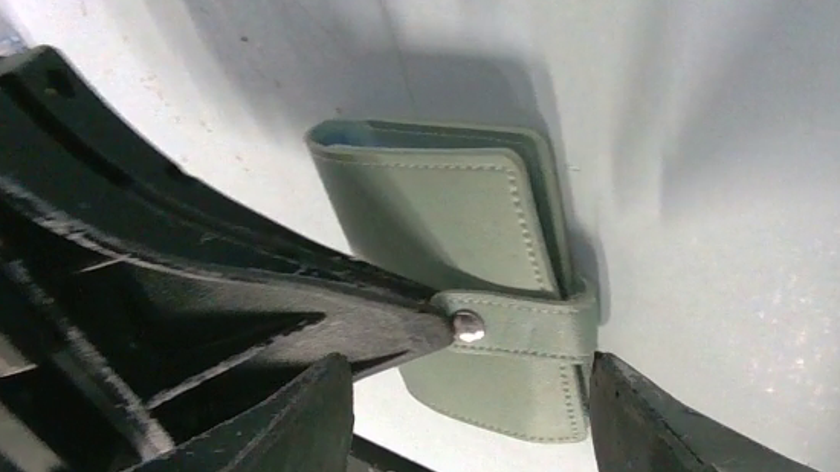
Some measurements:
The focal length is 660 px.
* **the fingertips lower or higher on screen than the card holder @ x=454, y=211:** lower
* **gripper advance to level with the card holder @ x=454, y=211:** 38 millimeters
